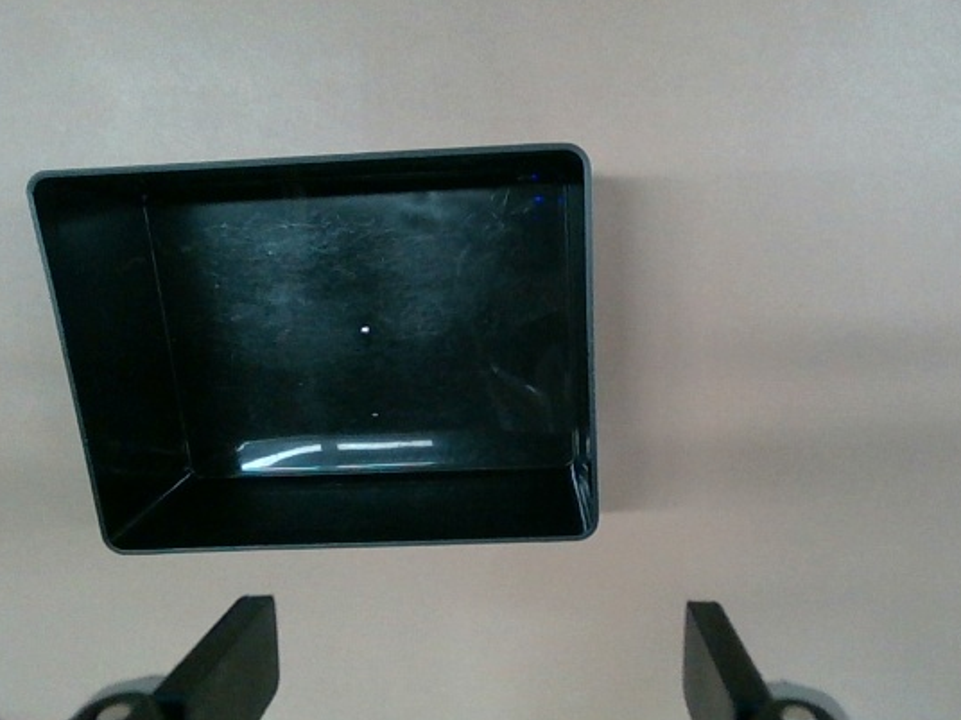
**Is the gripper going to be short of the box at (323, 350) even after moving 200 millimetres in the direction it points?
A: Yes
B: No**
A

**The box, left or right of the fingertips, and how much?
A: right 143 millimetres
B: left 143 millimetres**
B

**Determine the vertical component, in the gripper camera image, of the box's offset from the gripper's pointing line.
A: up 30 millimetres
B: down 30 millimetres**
A

